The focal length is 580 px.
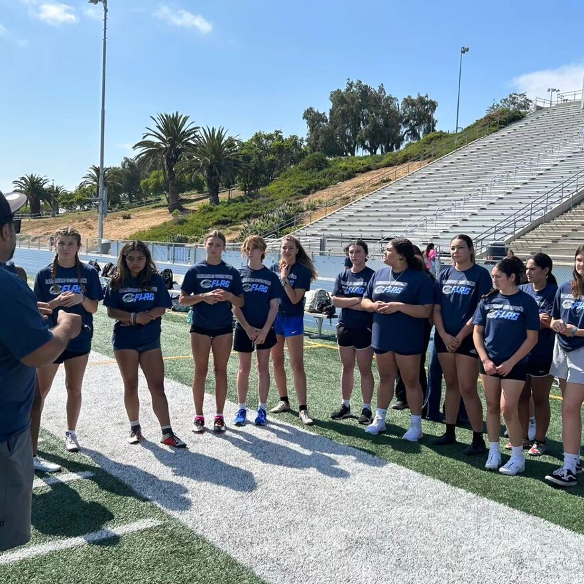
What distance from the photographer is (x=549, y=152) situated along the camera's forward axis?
29.5 meters

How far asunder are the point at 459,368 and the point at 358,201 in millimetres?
29915

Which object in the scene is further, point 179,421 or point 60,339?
point 179,421

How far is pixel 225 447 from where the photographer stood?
506 centimetres

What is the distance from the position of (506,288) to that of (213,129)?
4399cm

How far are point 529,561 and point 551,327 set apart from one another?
1.89m

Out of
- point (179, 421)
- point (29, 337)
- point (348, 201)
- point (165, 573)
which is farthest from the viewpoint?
point (348, 201)

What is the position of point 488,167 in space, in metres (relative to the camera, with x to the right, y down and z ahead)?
(10.58, -6.70, 31.46)

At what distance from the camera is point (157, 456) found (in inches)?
188

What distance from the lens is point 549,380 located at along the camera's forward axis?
203 inches

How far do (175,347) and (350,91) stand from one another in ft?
215

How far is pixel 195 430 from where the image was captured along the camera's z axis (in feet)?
17.9

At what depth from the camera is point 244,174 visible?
4883 cm

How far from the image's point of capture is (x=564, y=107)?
128 feet

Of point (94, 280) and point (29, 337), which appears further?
point (94, 280)

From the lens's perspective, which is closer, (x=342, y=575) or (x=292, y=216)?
(x=342, y=575)

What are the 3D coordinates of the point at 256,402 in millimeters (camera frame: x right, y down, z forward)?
(-409, 1253, 6579)

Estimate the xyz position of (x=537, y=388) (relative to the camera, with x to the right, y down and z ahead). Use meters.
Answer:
(2.17, 0.85, 5.17)

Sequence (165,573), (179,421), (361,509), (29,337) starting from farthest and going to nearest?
1. (179,421)
2. (361,509)
3. (165,573)
4. (29,337)

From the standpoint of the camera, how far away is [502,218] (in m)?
22.8

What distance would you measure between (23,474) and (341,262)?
16.3 meters

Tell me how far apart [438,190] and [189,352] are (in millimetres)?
23898

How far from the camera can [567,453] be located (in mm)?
4443
